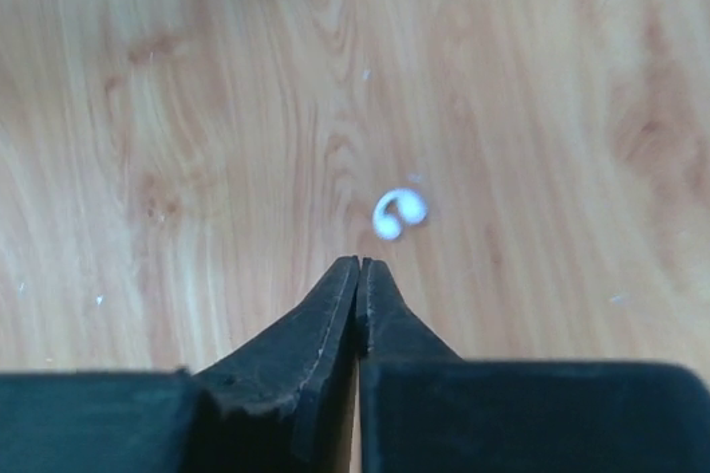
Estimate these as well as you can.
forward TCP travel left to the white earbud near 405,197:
11.9 centimetres.
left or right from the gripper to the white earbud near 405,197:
Right.
